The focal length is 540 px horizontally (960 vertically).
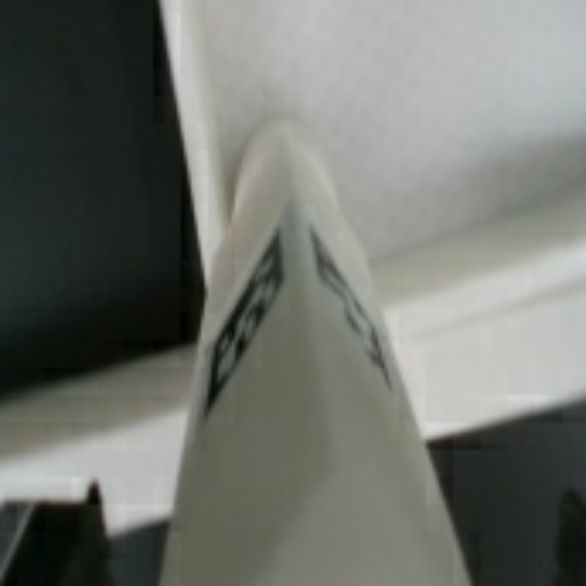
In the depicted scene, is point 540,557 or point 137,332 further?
point 540,557

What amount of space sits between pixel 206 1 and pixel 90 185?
0.05 meters

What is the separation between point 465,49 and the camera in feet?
0.60

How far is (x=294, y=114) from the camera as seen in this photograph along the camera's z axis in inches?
7.24

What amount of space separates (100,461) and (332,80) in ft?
0.34

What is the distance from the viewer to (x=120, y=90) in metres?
0.18

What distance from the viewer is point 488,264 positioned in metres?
0.18

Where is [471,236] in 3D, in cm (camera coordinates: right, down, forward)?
(6.5, -1.1, 19.4)

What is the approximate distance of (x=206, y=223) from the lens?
164mm

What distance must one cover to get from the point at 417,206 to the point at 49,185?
129 millimetres

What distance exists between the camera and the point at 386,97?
0.605 ft

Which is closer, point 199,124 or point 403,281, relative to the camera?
point 199,124

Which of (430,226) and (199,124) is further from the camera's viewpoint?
(430,226)

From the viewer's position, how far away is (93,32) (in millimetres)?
177

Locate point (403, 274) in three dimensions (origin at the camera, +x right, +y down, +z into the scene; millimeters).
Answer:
(38, -4, 185)

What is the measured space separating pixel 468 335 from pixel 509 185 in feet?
0.13

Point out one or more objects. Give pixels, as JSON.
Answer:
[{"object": "leg", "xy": [301, 390]}]

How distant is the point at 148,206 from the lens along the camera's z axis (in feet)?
0.62
